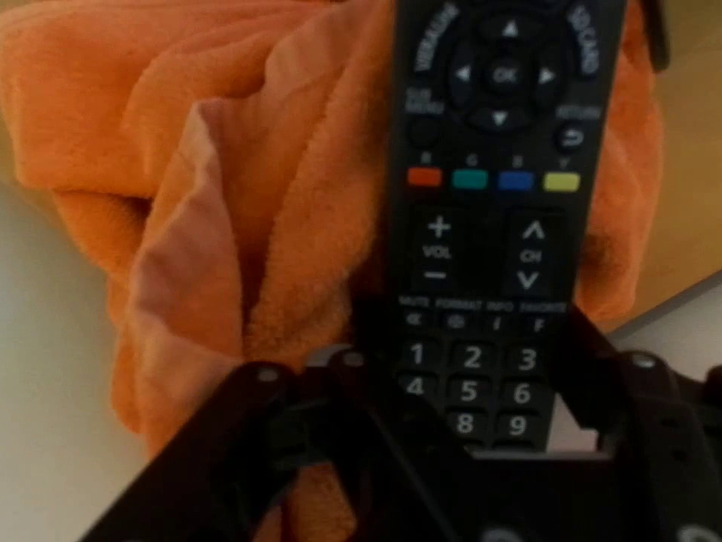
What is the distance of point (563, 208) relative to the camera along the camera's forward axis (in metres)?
0.14

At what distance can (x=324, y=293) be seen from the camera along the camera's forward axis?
14.8 centimetres

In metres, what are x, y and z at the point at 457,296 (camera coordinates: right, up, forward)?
(0.026, -0.007, 0.146)

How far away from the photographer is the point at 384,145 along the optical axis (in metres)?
0.15

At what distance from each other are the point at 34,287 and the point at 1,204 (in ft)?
0.17

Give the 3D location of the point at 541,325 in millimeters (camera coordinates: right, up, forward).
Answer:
(48, -15, 147)

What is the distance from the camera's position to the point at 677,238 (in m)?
0.27

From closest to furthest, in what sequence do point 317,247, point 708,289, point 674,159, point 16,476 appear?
point 317,247, point 674,159, point 708,289, point 16,476

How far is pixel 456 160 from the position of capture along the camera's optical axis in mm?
133

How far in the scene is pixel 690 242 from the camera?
0.27 metres

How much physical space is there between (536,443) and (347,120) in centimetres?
10.5

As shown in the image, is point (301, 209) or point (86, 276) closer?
point (301, 209)

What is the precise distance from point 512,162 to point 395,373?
0.211 feet

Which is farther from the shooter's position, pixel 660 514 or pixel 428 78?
pixel 428 78

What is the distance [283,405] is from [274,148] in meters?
0.08

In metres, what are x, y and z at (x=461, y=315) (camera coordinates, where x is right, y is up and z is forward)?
(0.027, -0.012, 0.148)

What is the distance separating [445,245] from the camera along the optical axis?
14.1 cm

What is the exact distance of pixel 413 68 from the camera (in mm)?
126

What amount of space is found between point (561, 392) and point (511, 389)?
1.3cm

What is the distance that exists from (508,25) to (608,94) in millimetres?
28

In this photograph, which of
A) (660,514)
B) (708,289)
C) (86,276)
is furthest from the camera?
(86,276)

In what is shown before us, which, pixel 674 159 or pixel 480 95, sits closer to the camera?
pixel 480 95

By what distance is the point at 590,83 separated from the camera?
0.411 ft
